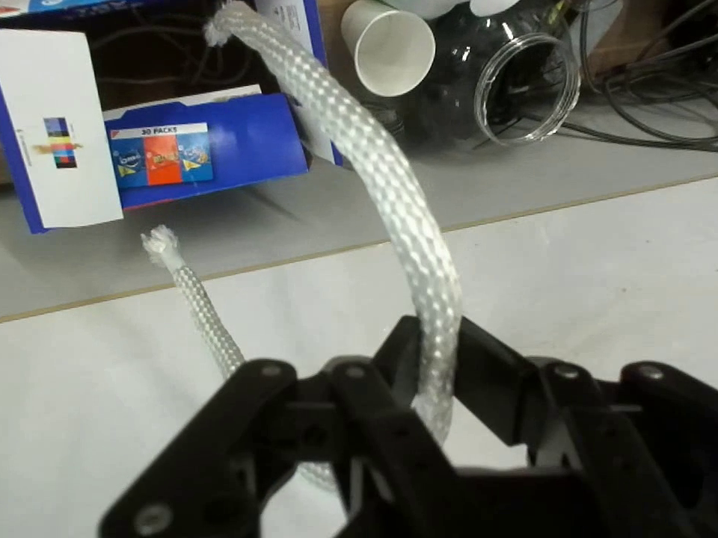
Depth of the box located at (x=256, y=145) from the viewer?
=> Approx. 477 mm
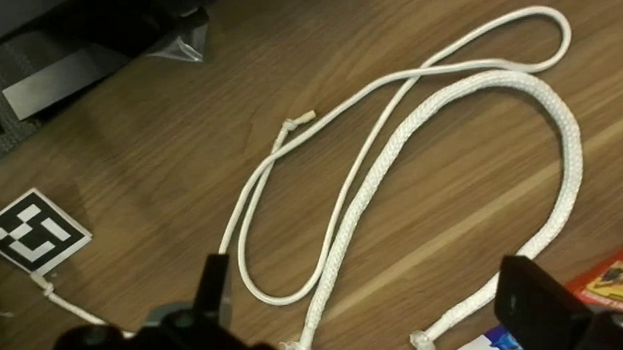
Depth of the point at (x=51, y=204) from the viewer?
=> Approx. 419 mm
